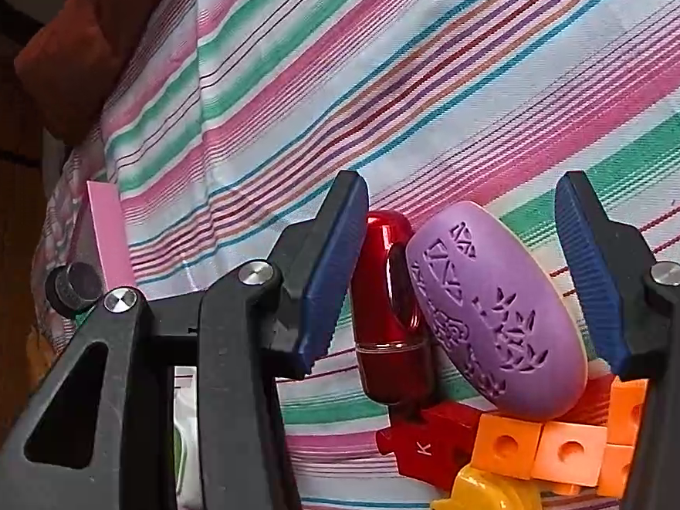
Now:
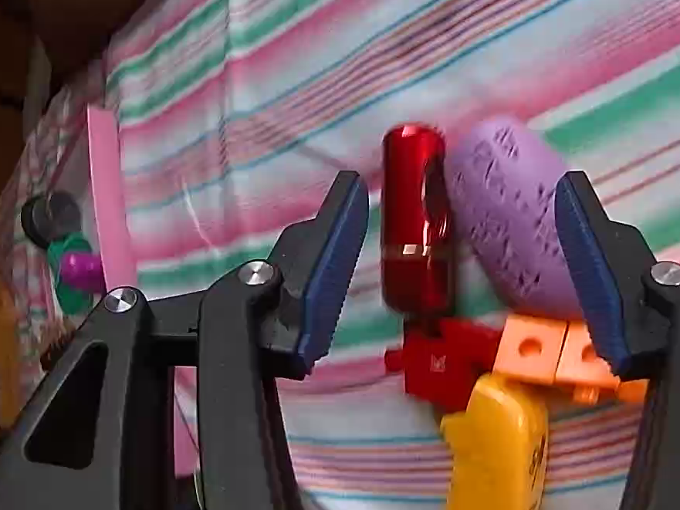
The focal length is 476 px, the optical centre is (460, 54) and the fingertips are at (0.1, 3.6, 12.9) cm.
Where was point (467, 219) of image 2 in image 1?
[432, 317]
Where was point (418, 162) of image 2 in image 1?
[382, 252]
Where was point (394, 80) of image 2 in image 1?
[357, 153]
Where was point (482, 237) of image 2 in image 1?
[447, 338]
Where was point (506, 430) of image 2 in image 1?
out of view
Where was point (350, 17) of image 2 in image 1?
[309, 82]
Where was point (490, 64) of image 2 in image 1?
[451, 133]
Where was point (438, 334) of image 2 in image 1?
[422, 420]
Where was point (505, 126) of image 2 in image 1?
[464, 217]
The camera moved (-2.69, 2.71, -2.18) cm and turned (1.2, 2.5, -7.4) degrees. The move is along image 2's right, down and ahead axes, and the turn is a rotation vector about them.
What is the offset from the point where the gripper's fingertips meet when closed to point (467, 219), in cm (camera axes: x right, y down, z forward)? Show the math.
Match in image 1: (432, 317)
Lens distortion: too large to triangulate
Depth ≈ 14.8 cm
Right of the camera ≈ 0.2 cm
Down from the camera ≈ 5.4 cm
Offset = (right, down, depth) − fingertips = (0.2, 5.4, 14.8) − (0.1, 3.6, 12.9) = (0.1, 1.8, 1.9) cm
Between the fingers? no
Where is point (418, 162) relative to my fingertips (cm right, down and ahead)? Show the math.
Match in image 1: (382, 252)
Lens distortion: too large to triangulate
Depth ≈ 16.8 cm
Right of the camera = (x − centre x) × depth ÷ focal length = (418 − 460) × 16.8 ÷ 476 = -1.5 cm
Down from the camera = (y − centre y) × depth ÷ focal length = (162 − 54) × 16.8 ÷ 476 = 3.8 cm
Offset = (right, down, depth) − fingertips = (-1.5, 3.8, 16.8) − (0.1, 3.6, 12.9) = (-1.6, 0.2, 3.9) cm
Between the fingers? no
